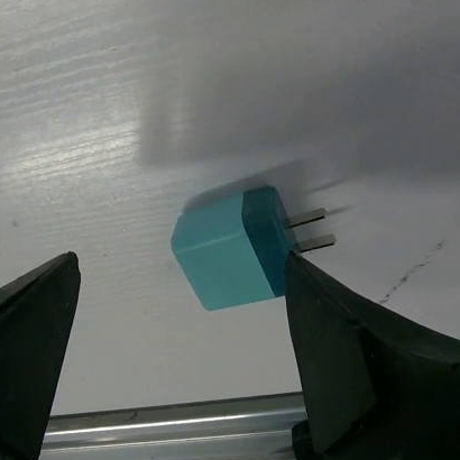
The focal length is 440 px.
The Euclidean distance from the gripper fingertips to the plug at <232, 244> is 28 millimeters.
